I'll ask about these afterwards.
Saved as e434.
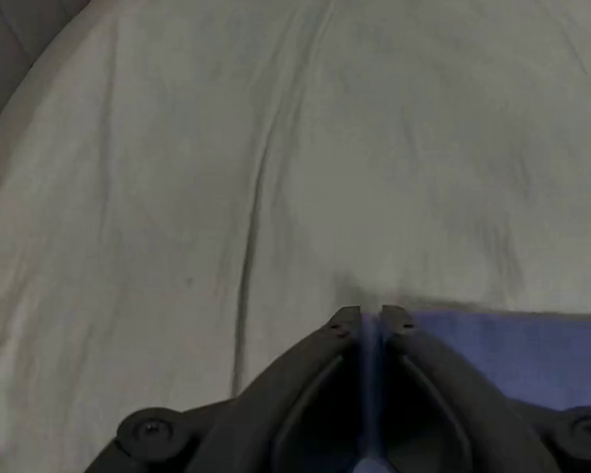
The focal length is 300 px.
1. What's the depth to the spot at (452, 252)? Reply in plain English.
Roughly 5.8 inches from the viewpoint.
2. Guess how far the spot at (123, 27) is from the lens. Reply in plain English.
12.7 inches, roughly.
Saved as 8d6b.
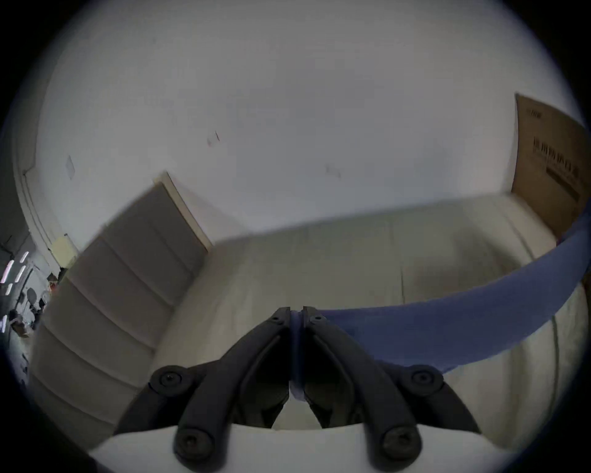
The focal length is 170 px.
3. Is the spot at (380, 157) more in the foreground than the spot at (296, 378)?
no
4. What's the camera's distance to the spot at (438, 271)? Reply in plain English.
Maybe 11.8 inches.
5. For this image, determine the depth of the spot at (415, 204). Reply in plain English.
About 19.6 inches from the camera.
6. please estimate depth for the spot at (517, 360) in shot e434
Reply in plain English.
Roughly 4.7 inches.
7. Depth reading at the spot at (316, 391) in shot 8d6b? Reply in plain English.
Maybe 2.8 inches.
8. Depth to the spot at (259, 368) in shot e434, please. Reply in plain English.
I'd say 5.8 inches.
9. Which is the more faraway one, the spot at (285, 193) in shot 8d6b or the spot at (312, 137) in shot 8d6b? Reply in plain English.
The spot at (285, 193) in shot 8d6b, I'd say.
